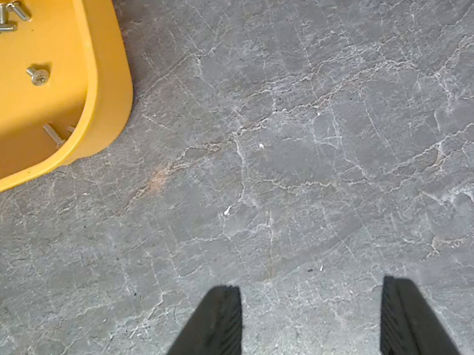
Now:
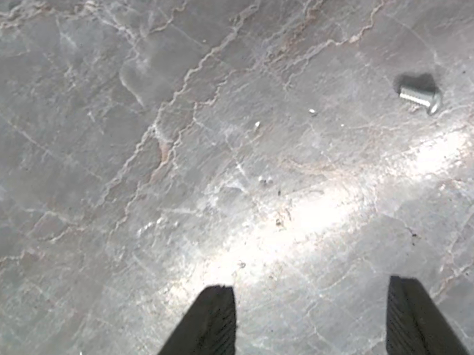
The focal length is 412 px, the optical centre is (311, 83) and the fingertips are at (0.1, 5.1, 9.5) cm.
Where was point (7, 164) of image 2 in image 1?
[352, 130]
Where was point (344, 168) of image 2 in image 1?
out of view
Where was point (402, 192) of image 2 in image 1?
out of view
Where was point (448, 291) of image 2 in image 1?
out of view
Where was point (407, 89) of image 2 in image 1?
out of view
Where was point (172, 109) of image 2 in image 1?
[453, 138]
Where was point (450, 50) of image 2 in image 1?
out of view
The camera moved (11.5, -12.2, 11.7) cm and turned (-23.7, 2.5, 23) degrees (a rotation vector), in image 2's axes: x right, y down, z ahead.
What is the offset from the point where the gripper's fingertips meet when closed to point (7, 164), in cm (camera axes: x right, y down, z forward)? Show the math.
In image 1: (352, 130)
Lens distortion: small
With the camera's turn undone = (352, 130) rotated by (23.7, -2.5, -23) degrees = (316, -57)
Parallax in x = 316 - 7 = 309 px
Pixels from centre = 316 - 311 = 5 px
Depth = (focal length * move right - pixels from centre * move ahead) / parallax = (412 * 11.5 - 5 * 11.7) / 309 = (4738 - 58.5) / 309 = 4679.5 / 309 = 15.1 cm
Right of the camera: about -11.1 cm
Down from the camera: about 2.8 cm
Offset = (right, down, depth) - fingertips = (-11.1, 2.8, 15.1) - (0.1, 5.1, 9.5) = (-11.2, -2.3, 5.6) cm
Would closing now pinch that exact spot? no
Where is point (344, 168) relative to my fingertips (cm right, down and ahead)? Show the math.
In image 1: out of view, so can't triangulate
Estimated depth: about 14.9 cm
Right of the camera: about 1.2 cm
Down from the camera: about 2.9 cm
Offset = (right, down, depth) - fingertips = (1.2, 2.9, 14.9) - (0.1, 5.1, 9.5) = (1.1, -2.2, 5.4) cm
Would closing now pinch that exact spot? no
